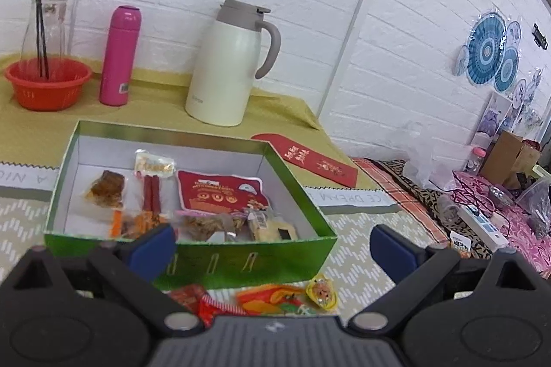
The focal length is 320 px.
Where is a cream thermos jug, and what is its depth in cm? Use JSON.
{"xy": [225, 71], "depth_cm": 61.7}
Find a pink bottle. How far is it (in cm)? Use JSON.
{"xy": [124, 28], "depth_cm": 52.4}
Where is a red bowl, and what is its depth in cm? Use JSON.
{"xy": [33, 95], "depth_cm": 42.9}
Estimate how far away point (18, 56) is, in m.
0.510
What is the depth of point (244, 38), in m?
0.602
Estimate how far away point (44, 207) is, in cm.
28.9
